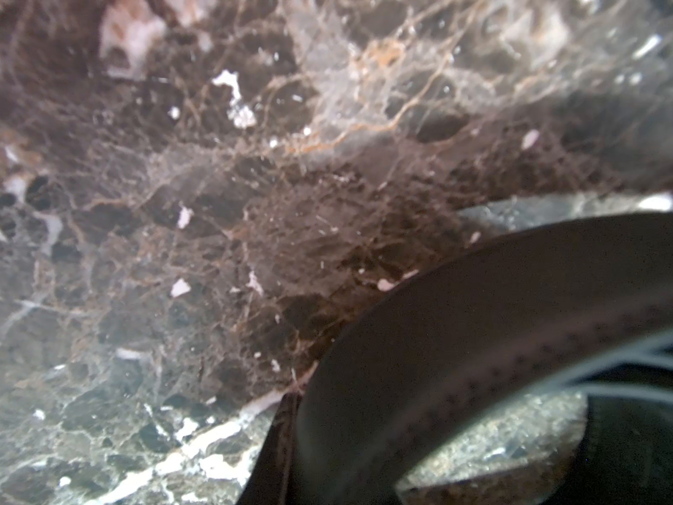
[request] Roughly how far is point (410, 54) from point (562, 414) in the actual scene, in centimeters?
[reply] 10 cm
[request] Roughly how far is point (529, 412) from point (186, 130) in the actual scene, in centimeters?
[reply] 12 cm
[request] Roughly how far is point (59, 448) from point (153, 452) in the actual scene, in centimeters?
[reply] 3 cm
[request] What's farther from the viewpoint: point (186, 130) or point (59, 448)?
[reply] point (59, 448)
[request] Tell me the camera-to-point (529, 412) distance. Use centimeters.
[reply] 9 cm
